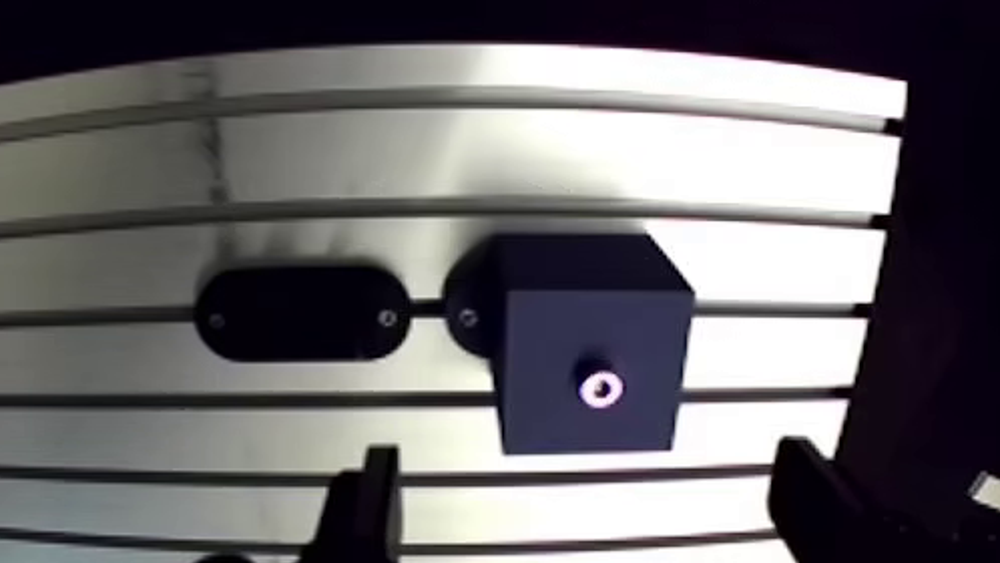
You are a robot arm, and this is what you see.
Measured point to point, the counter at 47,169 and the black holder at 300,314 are 14.7 centimeters apart.
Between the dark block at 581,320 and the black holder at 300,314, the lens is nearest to the dark block.
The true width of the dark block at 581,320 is 7.5 centimeters.
